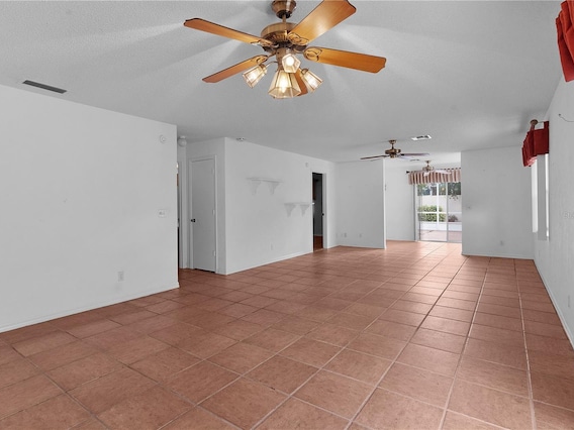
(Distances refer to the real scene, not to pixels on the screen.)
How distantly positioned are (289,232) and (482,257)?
169 inches

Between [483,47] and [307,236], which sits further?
[307,236]

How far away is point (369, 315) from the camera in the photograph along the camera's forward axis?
348 centimetres

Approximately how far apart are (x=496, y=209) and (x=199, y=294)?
6636 millimetres

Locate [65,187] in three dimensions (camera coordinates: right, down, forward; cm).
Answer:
(-249, -31, 348)

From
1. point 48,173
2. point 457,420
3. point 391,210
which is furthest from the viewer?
point 391,210

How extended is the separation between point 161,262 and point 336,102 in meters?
3.21

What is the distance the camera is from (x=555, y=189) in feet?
11.8

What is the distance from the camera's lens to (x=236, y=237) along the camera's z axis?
5.74 m

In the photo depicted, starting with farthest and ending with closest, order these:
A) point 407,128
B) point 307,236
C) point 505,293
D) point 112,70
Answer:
point 307,236 > point 407,128 > point 505,293 > point 112,70

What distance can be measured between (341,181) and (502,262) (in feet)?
14.2

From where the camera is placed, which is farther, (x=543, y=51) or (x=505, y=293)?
(x=505, y=293)

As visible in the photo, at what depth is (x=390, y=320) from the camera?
3319mm

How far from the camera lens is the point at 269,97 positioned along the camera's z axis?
3562 millimetres

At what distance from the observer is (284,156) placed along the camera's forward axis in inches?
276

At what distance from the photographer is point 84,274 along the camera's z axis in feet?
11.9

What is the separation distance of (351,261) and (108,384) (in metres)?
5.27

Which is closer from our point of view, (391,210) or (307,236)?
(307,236)

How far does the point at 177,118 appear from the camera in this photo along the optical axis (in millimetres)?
4324

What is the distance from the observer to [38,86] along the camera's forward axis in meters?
3.07

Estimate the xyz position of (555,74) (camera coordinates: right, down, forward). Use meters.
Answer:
(2.54, -1.34, 3.11)

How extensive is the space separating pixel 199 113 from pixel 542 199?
5.07 meters

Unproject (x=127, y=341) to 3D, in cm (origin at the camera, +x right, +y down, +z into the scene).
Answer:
(-144, 115, 282)
